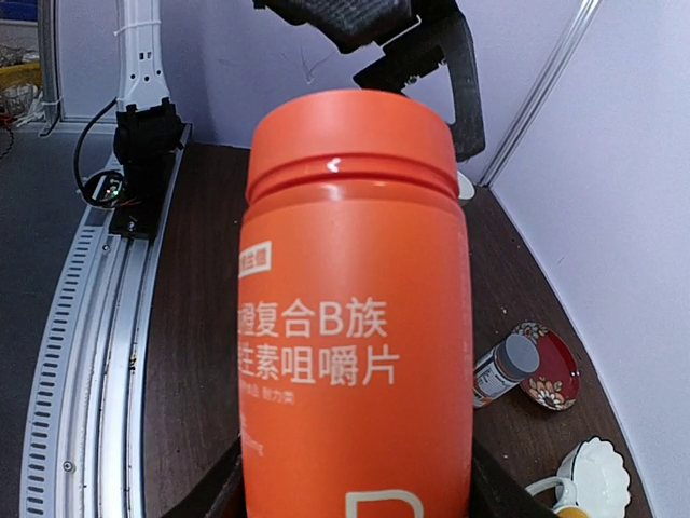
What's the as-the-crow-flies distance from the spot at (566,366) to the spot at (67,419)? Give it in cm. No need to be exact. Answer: 68
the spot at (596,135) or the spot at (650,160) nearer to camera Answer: spot at (650,160)
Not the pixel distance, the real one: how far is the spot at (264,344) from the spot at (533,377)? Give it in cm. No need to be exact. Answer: 54
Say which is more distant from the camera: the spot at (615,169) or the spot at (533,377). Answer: spot at (615,169)
